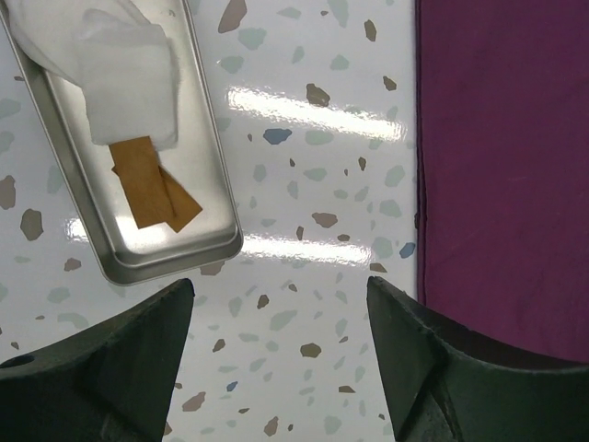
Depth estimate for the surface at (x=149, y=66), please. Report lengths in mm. around 200mm
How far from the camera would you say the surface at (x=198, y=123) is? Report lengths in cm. around 23.2cm
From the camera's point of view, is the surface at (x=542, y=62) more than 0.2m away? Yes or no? yes
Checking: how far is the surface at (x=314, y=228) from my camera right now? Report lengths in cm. around 27.4cm
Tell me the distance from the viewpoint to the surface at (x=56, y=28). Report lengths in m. around 0.190m
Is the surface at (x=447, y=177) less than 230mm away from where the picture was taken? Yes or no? no
